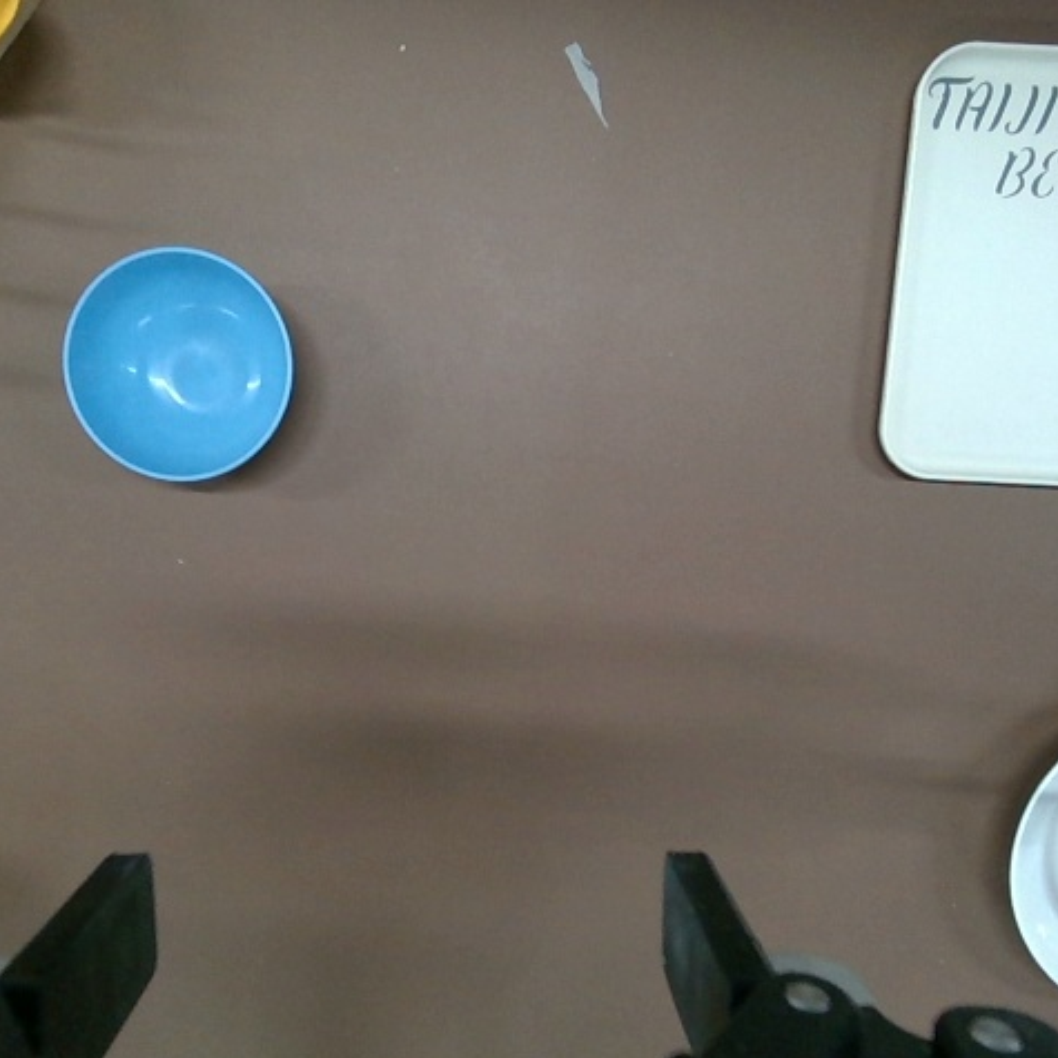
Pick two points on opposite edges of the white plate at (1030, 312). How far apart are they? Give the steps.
Real size ≈ 26.5 cm
Edge pixels: (1024, 481), (1046, 47)
Apparent size = √((1046 − 1024)² + (481 − 47)²) = 435 px
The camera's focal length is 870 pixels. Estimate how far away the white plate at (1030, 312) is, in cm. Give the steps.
Distance from the camera = focal length × real size / apparent size = 870 × 26.5 / 435 = 53.0 cm
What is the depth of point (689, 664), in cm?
57.3
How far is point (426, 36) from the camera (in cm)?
52.8
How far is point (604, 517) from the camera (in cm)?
56.2
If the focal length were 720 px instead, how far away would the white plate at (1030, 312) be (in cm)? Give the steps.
Distance from the camera = focal length × real size / apparent size = 720 × 26.5 / 435 = 43.9 cm
